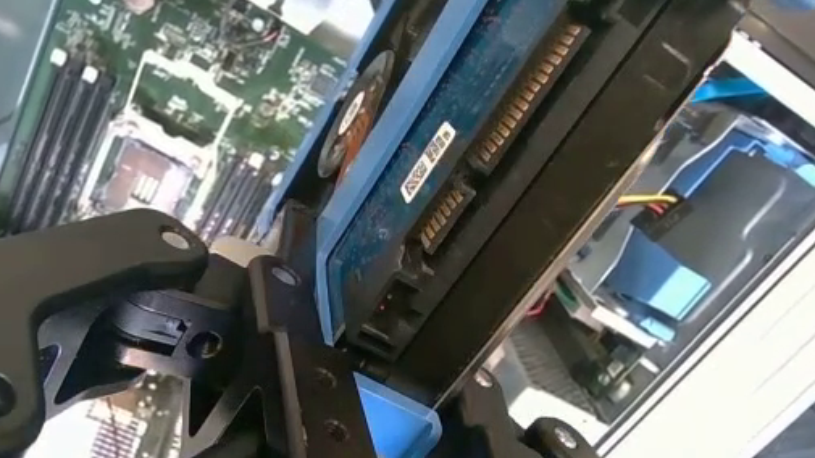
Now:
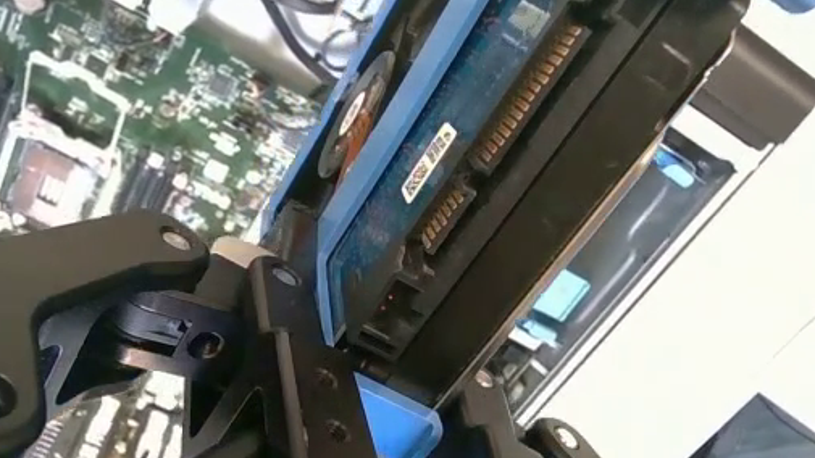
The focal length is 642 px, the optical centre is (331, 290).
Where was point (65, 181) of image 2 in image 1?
[160, 180]
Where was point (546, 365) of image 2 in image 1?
[658, 364]
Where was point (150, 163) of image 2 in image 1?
[249, 163]
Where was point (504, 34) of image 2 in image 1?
moved
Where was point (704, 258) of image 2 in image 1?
hidden
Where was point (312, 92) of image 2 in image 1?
hidden
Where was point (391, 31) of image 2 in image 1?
on the gripper
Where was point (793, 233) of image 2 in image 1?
out of view
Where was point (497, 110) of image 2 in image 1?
on the gripper
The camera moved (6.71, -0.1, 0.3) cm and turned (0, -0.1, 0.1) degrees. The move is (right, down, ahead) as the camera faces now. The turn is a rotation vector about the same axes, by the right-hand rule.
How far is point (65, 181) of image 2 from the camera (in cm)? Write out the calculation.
In image 1: (160, 180)
Lens distortion: small
Without the rotation = (160, 180) rotated by (0, 0.1, -0.1) degrees = (161, 180)
Shift in x = 161 − 65 = 96 px
Pixels from centre = 161 − 331 = -170 px
Depth = (focal length × move right − pixels from centre × move ahead) / shift = (642 × 6.71 − (-170) × 0.3) / 96 = (4307.82 − (-51)) / 96 = 4358.82 / 96 = 45.4 cm
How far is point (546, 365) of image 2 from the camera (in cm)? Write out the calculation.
In image 1: (658, 364)
Lens distortion: small
Without the rotation = (658, 364) rotated by (0, 0.1, -0.1) degrees = (660, 363)
Shift in x = 660 − 546 = 114 px
Pixels from centre = 660 − 331 = 329 px
Depth = (focal length × move right − pixels from centre × move ahead) / shift = (642 × 6.71 − 329 × 0.3) / 114 = (4307.82 − 98.7) / 114 = 4209.12 / 114 = 36.9 cm
